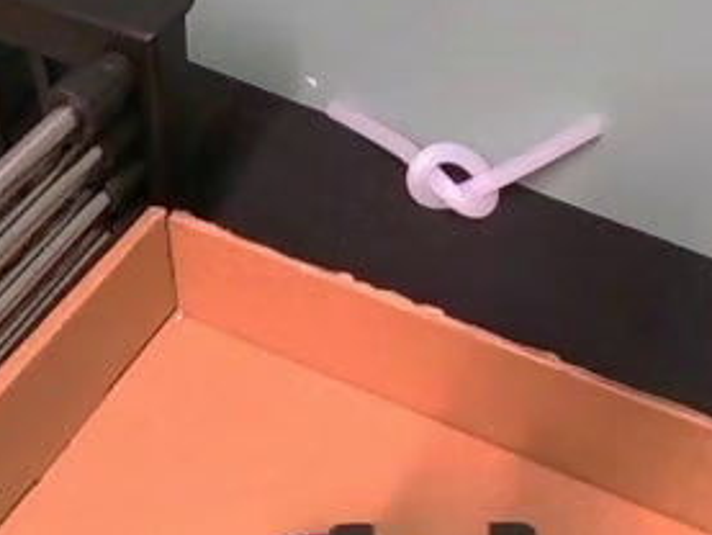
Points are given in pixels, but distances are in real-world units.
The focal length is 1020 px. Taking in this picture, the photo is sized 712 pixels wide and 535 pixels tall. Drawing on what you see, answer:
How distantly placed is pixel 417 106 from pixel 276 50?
5.7 cm

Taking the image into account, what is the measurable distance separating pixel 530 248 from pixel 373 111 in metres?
0.077

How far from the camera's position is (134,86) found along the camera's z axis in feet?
0.845

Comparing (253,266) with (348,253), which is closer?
(253,266)

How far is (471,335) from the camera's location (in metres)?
0.257

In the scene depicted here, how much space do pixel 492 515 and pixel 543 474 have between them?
2.0 cm

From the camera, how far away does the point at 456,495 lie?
26.8 cm

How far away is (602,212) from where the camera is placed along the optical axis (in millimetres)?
340

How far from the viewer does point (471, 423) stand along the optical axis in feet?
0.909

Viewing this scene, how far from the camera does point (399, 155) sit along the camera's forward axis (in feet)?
1.162

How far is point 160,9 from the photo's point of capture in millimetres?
257

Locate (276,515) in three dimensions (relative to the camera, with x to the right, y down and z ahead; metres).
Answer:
(-0.020, 0.064, 0.261)

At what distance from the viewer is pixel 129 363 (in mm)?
292

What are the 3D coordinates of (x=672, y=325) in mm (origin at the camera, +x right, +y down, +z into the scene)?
(98, 18, 309)

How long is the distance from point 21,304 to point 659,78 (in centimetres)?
18.9

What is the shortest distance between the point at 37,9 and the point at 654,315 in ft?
0.651

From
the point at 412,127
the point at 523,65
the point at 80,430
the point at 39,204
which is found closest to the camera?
the point at 39,204

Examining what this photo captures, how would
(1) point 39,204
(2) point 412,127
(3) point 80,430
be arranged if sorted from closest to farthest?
1. (1) point 39,204
2. (3) point 80,430
3. (2) point 412,127

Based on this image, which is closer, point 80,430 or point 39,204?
point 39,204

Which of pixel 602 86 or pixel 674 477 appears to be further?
pixel 602 86

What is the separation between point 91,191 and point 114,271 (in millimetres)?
23

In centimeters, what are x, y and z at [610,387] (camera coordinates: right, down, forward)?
(6.3, 2.9, 24.7)

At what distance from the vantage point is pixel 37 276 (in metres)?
0.257
